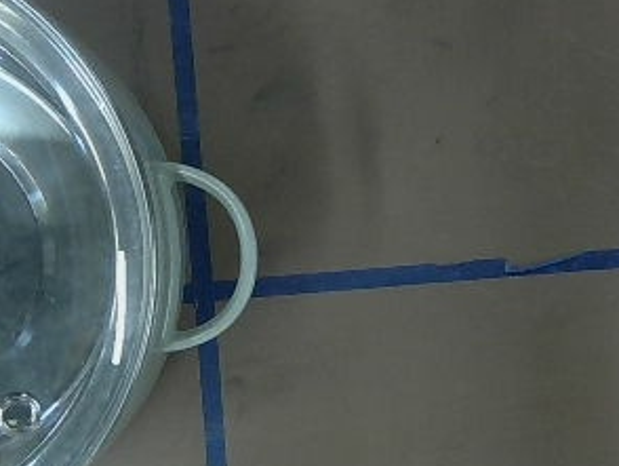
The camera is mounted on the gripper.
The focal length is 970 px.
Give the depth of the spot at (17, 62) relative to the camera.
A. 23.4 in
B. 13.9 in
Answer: B
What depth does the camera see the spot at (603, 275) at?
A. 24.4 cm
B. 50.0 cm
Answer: B
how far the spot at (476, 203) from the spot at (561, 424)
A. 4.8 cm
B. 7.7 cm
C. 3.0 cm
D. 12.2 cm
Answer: D
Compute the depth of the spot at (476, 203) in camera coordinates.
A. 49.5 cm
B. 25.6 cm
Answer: A
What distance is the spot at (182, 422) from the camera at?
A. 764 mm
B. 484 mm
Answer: B
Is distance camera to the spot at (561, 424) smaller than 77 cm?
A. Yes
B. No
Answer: A
